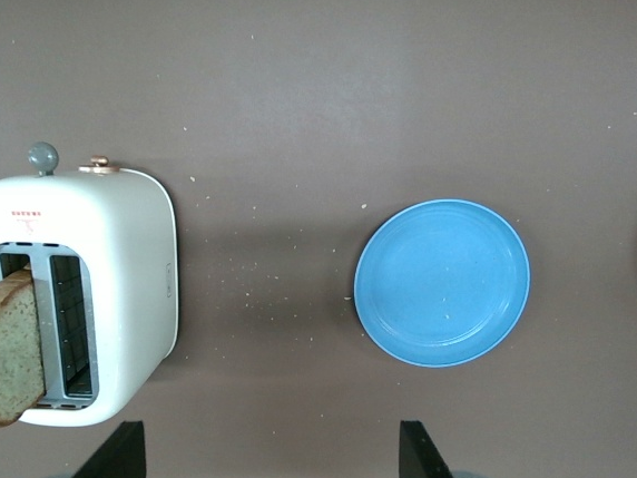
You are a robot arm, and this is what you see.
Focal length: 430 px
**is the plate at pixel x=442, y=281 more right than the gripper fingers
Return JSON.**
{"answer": true}

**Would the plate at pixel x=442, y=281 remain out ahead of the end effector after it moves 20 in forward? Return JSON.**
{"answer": false}

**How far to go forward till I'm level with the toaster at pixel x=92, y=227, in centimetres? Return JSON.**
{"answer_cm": 18.6}

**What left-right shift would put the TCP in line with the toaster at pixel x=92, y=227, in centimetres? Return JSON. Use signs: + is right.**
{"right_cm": -15.6}

